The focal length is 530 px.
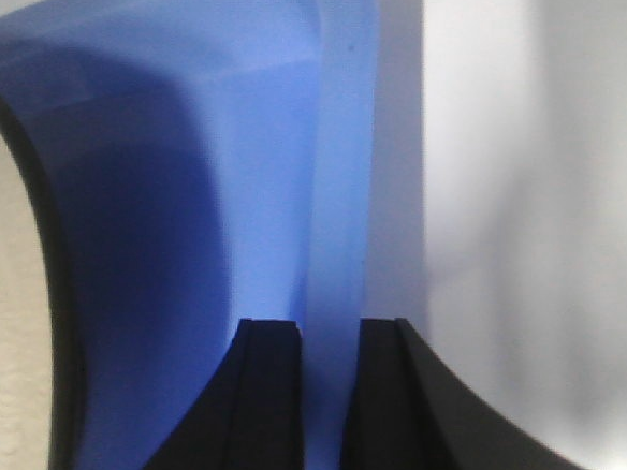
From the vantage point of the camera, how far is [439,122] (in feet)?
0.574

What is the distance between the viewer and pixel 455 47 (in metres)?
0.175

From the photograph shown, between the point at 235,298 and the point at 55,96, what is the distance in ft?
0.388

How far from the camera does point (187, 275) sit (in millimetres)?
211

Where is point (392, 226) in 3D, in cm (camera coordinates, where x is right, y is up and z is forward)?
(2.5, 0.3, 17.1)

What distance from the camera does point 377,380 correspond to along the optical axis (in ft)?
0.289

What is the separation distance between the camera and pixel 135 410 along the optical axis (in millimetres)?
204

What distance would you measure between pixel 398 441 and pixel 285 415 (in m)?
0.017

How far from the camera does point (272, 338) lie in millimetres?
99

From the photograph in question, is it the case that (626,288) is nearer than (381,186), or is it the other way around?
(626,288)

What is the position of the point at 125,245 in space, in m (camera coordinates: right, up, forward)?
(-0.078, -0.004, 0.222)

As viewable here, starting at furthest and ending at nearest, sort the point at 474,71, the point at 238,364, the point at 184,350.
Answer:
the point at 184,350, the point at 474,71, the point at 238,364

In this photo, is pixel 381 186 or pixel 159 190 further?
pixel 159 190

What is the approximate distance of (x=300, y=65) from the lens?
0.190 meters

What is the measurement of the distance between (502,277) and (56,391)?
12.1 centimetres

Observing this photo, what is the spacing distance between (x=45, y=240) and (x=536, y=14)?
0.501 feet

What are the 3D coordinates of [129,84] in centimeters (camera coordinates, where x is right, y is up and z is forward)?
(-7.5, 6.2, 21.8)

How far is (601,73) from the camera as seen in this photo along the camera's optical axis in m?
0.151

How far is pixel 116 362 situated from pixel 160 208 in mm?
63

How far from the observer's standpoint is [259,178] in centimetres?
20.3

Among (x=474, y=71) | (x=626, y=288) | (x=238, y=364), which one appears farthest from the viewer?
(x=474, y=71)

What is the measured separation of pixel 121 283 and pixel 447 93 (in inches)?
5.74
